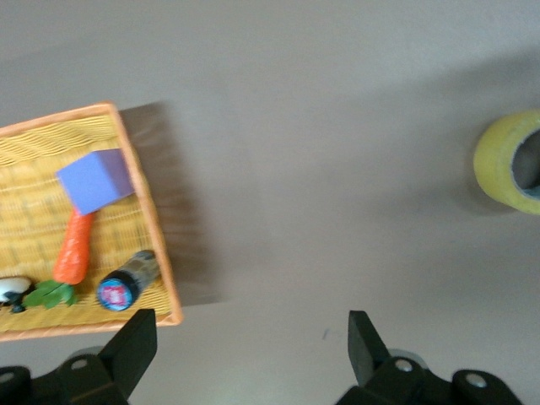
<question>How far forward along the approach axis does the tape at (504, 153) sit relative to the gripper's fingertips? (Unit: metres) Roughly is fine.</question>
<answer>That'd be 0.18 metres.</answer>
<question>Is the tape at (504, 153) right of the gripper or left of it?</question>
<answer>Should be right.</answer>
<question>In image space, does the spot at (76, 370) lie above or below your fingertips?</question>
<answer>The spot at (76, 370) appears below the fingertips in the image.</answer>
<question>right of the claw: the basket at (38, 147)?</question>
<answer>No</answer>
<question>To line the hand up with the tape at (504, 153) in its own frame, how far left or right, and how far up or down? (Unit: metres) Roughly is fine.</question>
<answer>In gripper coordinates, pointing the fingers straight at the tape at (504, 153) calls for a shift of 0.25 metres right and 0.10 metres up.</answer>
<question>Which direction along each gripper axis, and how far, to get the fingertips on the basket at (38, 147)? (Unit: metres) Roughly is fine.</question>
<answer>It's 0.30 metres left, 0.12 metres up and 0.27 metres forward in the gripper's frame.</answer>
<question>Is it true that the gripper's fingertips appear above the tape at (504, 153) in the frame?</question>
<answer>No.</answer>
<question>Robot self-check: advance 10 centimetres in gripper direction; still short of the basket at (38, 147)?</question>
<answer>Yes</answer>
